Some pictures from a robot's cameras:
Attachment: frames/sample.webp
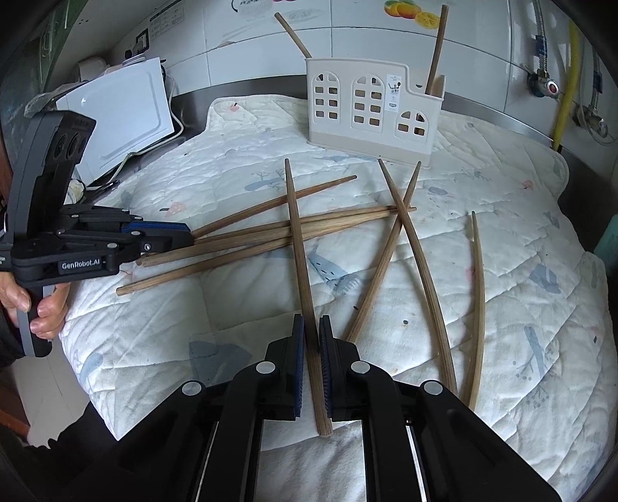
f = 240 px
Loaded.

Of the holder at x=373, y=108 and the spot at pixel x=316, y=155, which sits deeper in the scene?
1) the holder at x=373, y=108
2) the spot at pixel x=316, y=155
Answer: 2)
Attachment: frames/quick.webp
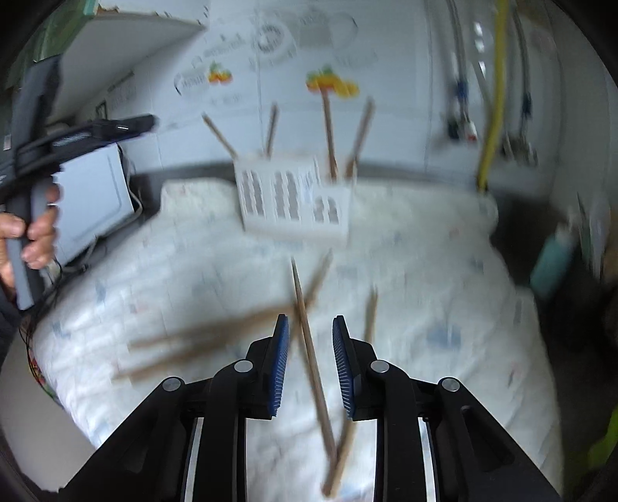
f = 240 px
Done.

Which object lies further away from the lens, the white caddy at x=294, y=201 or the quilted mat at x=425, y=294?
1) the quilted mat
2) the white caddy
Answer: 2)
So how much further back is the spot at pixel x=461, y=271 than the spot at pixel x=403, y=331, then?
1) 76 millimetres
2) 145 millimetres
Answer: 1)
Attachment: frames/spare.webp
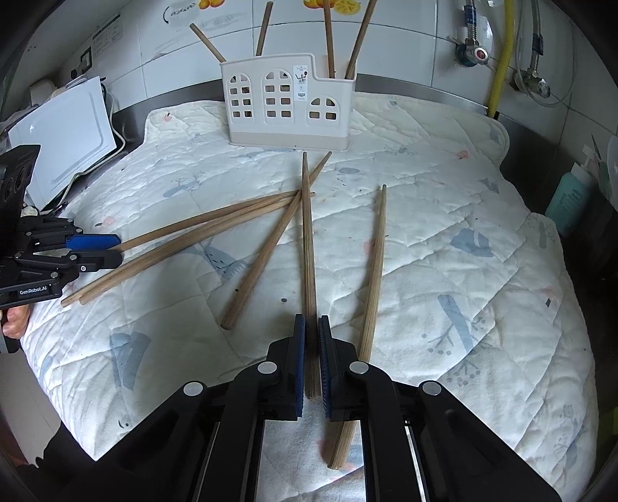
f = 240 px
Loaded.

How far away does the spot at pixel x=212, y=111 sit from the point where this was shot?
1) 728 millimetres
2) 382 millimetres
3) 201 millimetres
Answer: 2)
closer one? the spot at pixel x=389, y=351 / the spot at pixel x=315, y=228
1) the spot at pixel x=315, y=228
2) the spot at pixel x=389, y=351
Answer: 2)
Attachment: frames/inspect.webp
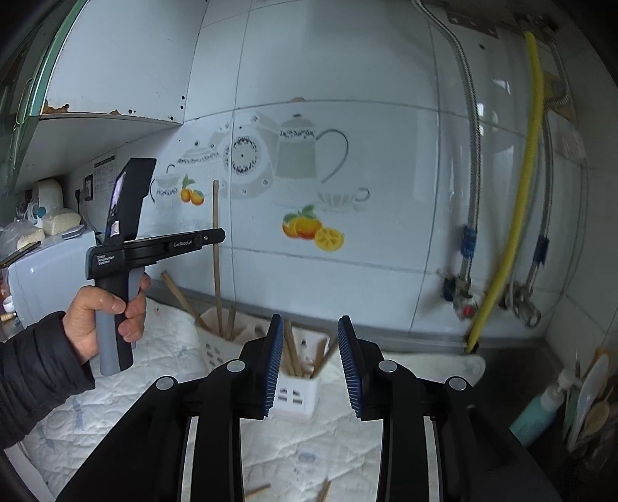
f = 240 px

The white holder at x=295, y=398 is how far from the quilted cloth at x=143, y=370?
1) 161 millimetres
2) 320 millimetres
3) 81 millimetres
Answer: 2)
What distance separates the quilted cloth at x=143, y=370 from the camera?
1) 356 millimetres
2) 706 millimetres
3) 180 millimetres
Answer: 1)
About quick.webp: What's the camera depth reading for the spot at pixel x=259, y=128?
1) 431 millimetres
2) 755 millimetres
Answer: 1)
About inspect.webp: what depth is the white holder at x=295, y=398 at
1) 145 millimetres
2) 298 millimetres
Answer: 2)
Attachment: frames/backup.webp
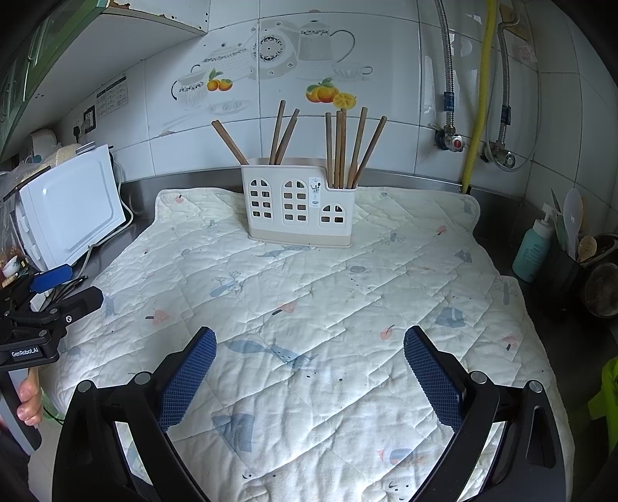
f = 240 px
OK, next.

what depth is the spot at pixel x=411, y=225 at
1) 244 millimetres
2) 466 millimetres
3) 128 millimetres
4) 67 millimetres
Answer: 2)
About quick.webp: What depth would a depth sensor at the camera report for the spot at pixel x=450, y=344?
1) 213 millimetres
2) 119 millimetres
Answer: 1)
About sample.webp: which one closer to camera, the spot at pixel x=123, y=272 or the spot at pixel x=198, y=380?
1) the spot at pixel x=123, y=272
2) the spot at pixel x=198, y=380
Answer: 2)
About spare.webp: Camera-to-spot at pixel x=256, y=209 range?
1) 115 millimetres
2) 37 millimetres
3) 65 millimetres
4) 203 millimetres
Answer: 4)
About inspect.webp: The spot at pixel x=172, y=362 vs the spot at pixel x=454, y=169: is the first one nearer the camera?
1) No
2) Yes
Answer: 1)
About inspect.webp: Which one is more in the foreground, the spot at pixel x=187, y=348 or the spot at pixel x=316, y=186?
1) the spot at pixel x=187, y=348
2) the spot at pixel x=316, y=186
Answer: 2)
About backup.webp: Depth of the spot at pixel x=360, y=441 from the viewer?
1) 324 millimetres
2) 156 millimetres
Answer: 2)
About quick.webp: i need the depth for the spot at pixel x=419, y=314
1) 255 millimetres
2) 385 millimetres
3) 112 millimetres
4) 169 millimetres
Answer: 1)
